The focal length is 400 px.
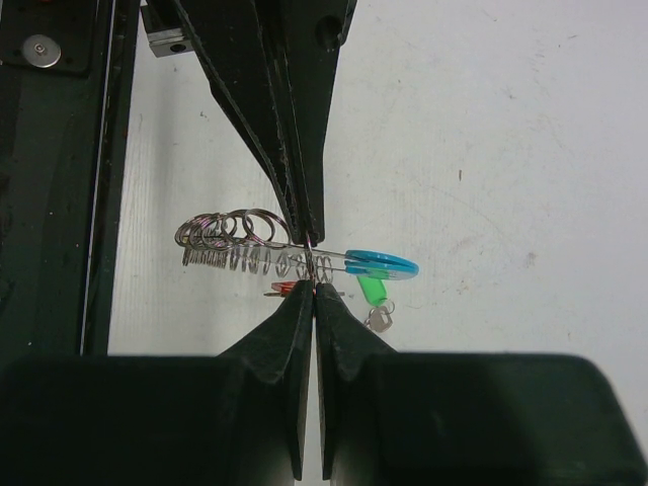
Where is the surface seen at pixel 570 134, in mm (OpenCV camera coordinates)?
(311, -135, 494)

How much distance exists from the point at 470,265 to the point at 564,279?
12.9 centimetres

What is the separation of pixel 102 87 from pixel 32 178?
0.335 ft

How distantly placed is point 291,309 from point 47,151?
0.342m

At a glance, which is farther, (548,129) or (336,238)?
(548,129)

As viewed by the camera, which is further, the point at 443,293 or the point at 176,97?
the point at 443,293

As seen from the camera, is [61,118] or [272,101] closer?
[272,101]

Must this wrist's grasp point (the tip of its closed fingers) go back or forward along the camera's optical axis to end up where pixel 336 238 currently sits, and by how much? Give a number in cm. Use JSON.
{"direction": "forward", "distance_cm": 25.5}

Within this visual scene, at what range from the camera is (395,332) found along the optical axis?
0.410 metres

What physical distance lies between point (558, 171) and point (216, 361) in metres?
0.547

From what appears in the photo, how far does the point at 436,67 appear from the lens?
1.489 feet

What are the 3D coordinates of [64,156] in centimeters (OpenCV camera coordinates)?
(-22.7, -7.5, 34.8)

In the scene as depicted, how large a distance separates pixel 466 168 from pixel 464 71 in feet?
0.383

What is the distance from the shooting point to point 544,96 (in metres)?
0.489

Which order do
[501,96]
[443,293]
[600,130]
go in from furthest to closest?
[600,130], [501,96], [443,293]

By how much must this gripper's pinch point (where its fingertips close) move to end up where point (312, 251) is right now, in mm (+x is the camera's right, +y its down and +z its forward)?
(-1, -15, 11)

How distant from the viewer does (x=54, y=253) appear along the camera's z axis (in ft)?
1.114

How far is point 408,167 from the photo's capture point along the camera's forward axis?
432 mm

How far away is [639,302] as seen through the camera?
49.5 centimetres

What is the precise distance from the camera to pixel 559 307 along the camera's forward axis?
464 millimetres

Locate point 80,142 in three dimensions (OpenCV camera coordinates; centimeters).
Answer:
(-21.6, -8.9, 35.3)

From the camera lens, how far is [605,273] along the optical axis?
1.597 ft

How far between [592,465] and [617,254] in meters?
0.583

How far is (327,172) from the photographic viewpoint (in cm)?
40.9

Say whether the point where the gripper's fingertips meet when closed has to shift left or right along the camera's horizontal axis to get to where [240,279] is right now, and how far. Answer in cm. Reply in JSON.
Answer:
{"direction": "left", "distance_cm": 7.4}

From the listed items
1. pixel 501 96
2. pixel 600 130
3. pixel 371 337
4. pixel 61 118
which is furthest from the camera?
pixel 600 130

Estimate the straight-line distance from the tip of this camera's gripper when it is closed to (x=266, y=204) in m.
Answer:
0.252
